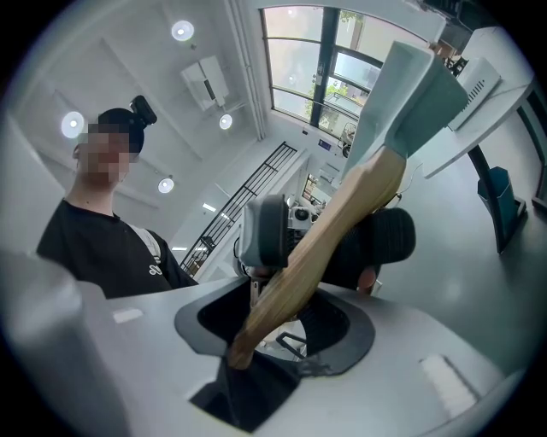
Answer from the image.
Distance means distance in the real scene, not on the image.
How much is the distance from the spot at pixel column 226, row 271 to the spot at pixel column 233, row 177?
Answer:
About 3.84 m.
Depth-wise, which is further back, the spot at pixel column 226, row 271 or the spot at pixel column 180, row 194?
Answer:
My answer is the spot at pixel column 180, row 194.
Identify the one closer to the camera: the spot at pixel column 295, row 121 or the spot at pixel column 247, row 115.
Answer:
The spot at pixel column 295, row 121 is closest.
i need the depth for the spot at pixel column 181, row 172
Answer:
It's roughly 4.65 m from the lens.
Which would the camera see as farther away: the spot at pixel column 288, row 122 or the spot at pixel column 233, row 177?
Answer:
The spot at pixel column 233, row 177 is deeper.
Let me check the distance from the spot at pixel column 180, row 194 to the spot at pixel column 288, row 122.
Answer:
approx 5.53 m
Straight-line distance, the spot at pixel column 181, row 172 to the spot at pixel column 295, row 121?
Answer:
I'd say 4.98 m.
